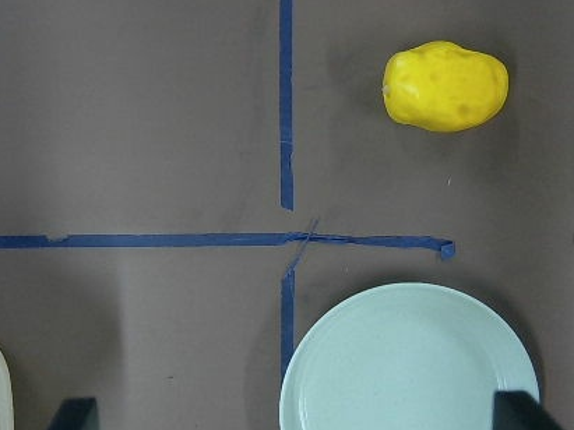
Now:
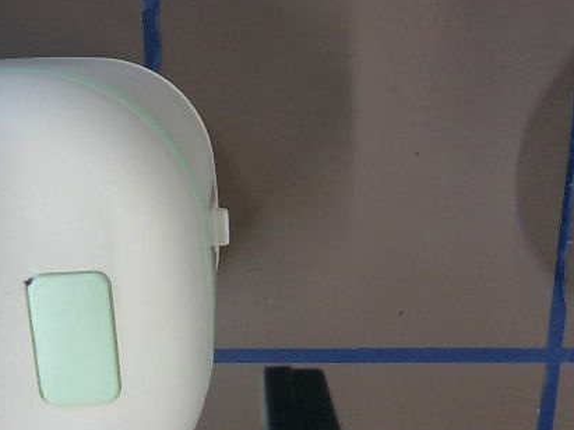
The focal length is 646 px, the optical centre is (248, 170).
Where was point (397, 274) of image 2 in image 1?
out of view
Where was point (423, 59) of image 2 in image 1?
[171, 309]
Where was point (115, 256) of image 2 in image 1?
out of view
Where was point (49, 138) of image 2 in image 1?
out of view
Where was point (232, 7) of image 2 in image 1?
[34, 274]
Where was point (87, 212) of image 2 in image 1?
out of view
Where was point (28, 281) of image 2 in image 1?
out of view
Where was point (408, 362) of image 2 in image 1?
out of view
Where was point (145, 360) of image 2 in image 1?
out of view
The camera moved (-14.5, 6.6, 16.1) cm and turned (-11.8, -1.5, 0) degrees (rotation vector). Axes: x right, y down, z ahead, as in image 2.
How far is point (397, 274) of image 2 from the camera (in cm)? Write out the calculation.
In image 1: out of view, so can't triangulate
Depth by eye ≈ 39.1 cm
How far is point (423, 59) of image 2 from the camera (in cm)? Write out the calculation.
In image 1: (171, 309)
Lens distortion: small
With the camera's turn undone = (171, 309) rotated by (11.8, 1.5, 0) degrees = (190, 174)
Parallax in x = 190 − 423 = -233 px
Pixels from centre = 190 − 248 = -58 px
Depth = (focal length × move right − pixels from centre × move ahead) / parallax = (646 × (-14.5) − (-58) × 16.1) / (-233) = (-9367 − (-933.8)) / (-233) = -8433.2 / (-233) = 36.2 cm
